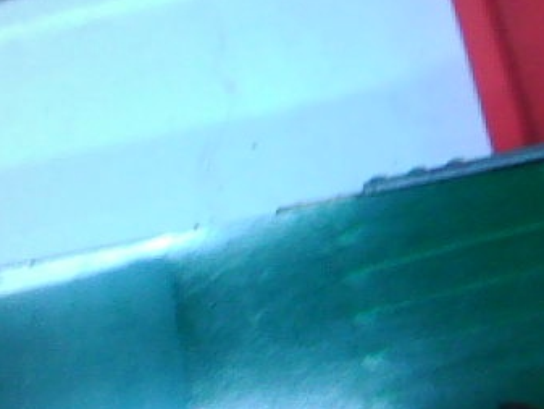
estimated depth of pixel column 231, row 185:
37.2cm.
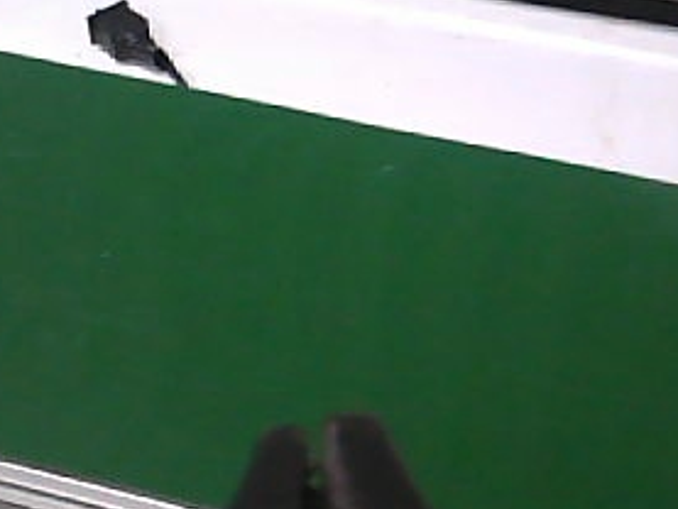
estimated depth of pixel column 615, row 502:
30.6cm.
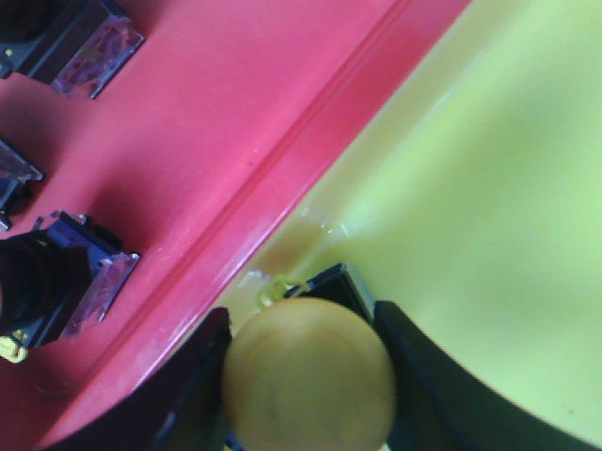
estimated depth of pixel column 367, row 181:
16.5cm.
